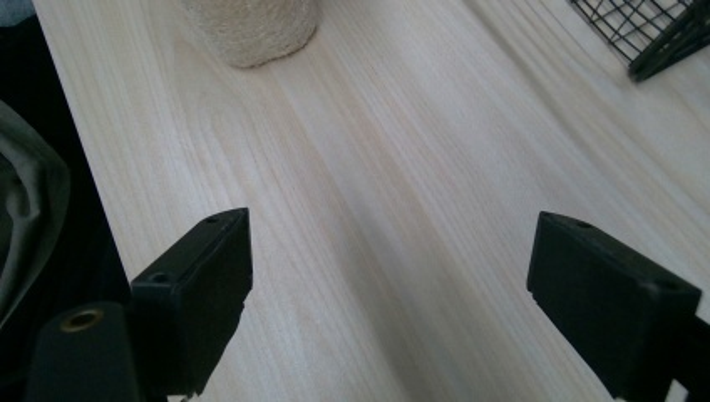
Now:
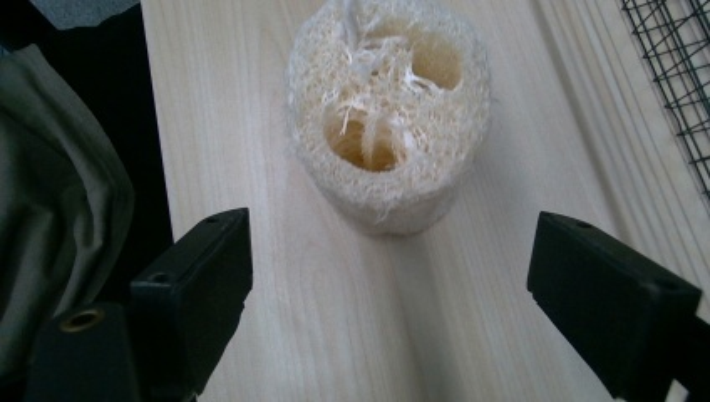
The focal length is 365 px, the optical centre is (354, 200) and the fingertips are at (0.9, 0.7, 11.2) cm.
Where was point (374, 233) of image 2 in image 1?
[257, 65]
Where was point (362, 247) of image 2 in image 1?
[251, 82]
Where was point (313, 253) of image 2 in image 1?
[208, 100]
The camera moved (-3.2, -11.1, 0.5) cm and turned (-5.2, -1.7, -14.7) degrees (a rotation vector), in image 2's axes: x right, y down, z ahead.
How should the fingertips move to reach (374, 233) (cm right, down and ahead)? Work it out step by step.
Match in image 1: (257, 65)
Lens distortion: small
With the camera's turn undone = (257, 65) rotated by (5.2, 1.7, 14.7) degrees = (308, 7)
Parallax in y = 7 − 233 = -226 px
Pixels from centre = 7 − 200 = -193 px
Depth = (focal length × move down − pixels from centre × move ahead) / parallax = (365 × (-11.1) − (-193) × 0.5) / (-226) = (-4051.5 − (-96.5)) / (-226) = -3955 / (-226) = 17.5 cm
Right of the camera = (x − centre x) × depth / focal length = (374 − 354) × 17.5 / 365 = 1.0 cm
Down from the camera = (y − centre y) × depth / focal length = (233 − 200) × 17.5 / 365 = 1.6 cm
From the fingertips = (right, down, depth) − fingertips = (1.0, 1.6, 17.5) − (0.9, 0.7, 11.2) = (0.1, 0.9, 6.3) cm
Is that point where the fingertips would close? no
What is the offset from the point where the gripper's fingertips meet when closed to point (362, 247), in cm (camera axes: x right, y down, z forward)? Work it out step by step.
Match in image 1: (251, 82)
Lens distortion: small
With the camera's turn undone = (251, 82) rotated by (5.2, 1.7, 14.7) degrees = (297, 24)
Parallax in y = 24 − 247 = -223 px
Pixels from centre = 24 − 200 = -176 px
Depth = (focal length × move down − pixels from centre × move ahead) / parallax = (365 × (-11.1) − (-176) × 0.5) / (-223) = (-4051.5 − (-88)) / (-223) = -3963.5 / (-223) = 17.8 cm
Right of the camera = (x − centre x) × depth / focal length = (362 − 354) × 17.8 / 365 = 0.4 cm
Down from the camera = (y − centre y) × depth / focal length = (247 − 200) × 17.8 / 365 = 2.3 cm
From the fingertips = (right, down, depth) − fingertips = (0.4, 2.3, 17.8) − (0.9, 0.7, 11.2) = (-0.5, 1.6, 6.6) cm
Is that point where the fingertips would close? no
